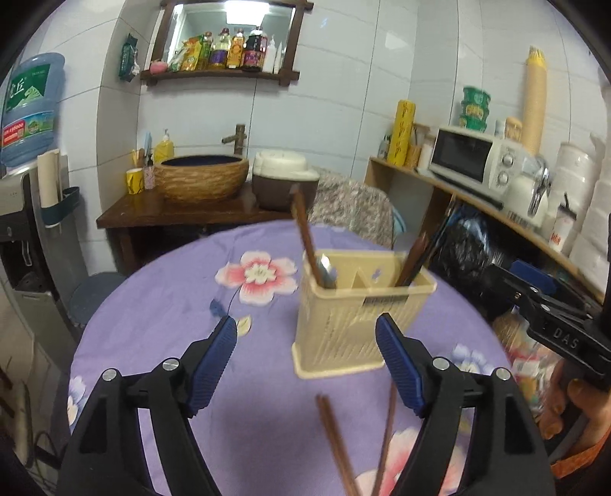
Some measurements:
From the lens, point x=492, y=308 is about 23.8 inches away.
The distance from the camera to point x=387, y=124 exceeds that to point x=191, y=331 by 33.8 inches.
Of point x=338, y=275 and point x=208, y=116, the one in front from the camera's view is point x=338, y=275.
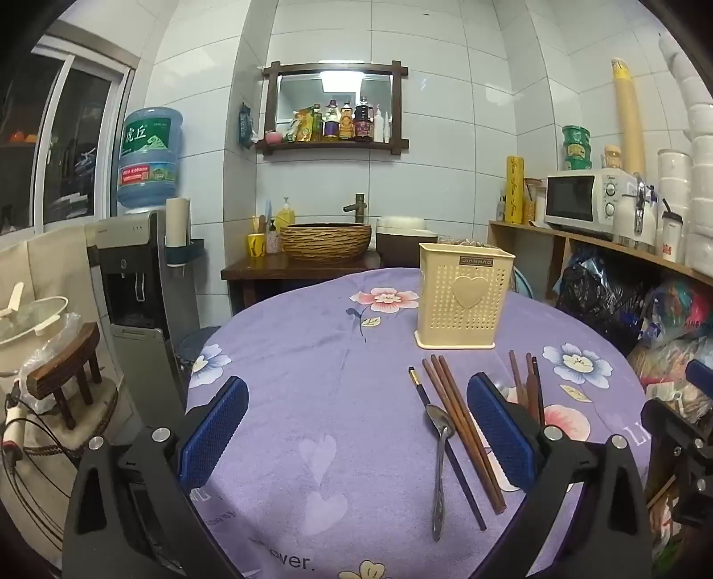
From the lens, point x=317, y=81 is about 43.8 inches away.
Of point x=466, y=302 and point x=302, y=245, the one in front from the camera's view is point x=466, y=302.
